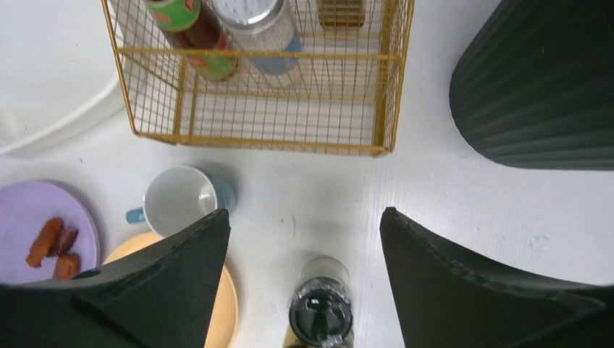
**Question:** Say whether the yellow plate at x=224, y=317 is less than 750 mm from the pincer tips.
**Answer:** Yes

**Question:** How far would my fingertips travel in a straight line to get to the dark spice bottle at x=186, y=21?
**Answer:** 20.7 cm

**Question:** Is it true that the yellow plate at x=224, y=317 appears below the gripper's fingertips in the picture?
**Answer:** Yes

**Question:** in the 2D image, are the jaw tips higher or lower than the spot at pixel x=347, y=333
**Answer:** Higher

